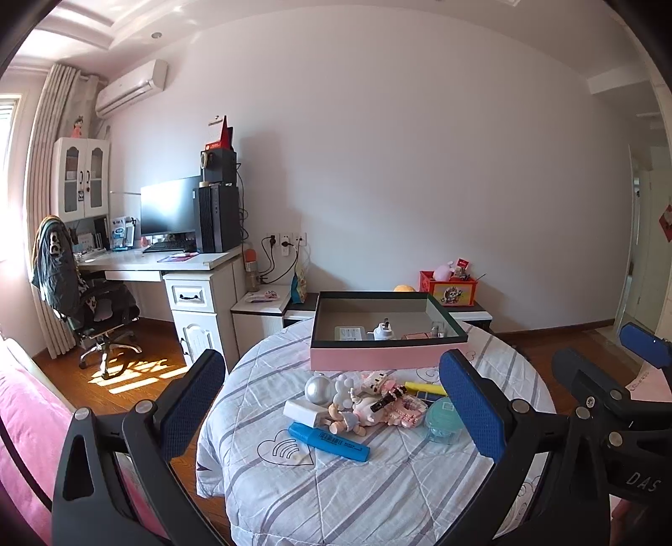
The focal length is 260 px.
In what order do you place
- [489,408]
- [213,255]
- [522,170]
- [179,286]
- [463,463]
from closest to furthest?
[489,408] → [463,463] → [179,286] → [213,255] → [522,170]

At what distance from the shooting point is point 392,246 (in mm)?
1582

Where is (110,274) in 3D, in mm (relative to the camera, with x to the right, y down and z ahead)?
(-1349, -14, 1162)

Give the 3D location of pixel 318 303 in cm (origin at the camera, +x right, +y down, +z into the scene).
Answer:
(-2.5, 6.4, 59.5)

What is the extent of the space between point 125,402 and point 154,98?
7.388 ft

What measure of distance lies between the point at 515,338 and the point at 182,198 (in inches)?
105.46

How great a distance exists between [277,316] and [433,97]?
1.697 meters

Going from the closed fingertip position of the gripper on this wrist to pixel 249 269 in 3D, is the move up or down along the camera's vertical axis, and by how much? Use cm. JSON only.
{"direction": "up", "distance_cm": 7.7}

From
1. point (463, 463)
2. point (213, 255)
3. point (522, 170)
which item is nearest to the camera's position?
point (463, 463)

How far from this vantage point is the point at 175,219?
1.453 meters

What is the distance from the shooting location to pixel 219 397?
341 millimetres

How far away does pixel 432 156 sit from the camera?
142.4cm

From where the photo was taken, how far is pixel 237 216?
1.477m

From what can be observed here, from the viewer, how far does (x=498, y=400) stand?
0.216 feet

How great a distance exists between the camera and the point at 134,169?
1.539 metres

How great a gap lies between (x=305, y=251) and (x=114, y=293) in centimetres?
140.6

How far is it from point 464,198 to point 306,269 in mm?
1144

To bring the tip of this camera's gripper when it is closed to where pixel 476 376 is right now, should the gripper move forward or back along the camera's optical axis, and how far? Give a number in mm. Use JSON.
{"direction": "back", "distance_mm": 49}

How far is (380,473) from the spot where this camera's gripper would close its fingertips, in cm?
21.2

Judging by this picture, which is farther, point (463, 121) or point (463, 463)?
point (463, 121)

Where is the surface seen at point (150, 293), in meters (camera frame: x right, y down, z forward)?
(-1.535, 0.146, 1.827)

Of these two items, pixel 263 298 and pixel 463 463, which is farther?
pixel 263 298

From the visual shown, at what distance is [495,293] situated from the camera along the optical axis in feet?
5.292

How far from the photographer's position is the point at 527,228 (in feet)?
4.834

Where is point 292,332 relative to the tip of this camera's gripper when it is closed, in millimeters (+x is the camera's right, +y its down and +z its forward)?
(-80, 87, 415)

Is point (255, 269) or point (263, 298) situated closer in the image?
point (263, 298)

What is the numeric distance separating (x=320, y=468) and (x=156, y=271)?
4.226ft
